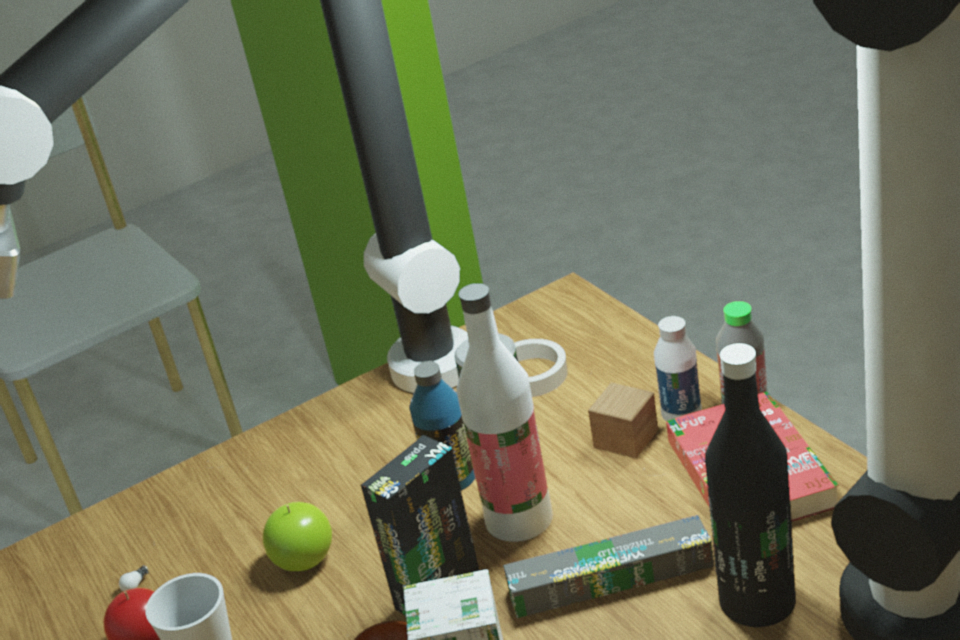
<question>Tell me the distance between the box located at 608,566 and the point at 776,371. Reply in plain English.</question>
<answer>1.73 m or so.</answer>
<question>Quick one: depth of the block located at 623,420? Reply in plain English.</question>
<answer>1.57 m from the camera.</answer>
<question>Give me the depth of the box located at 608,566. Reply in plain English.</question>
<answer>The depth is 1.40 m.</answer>
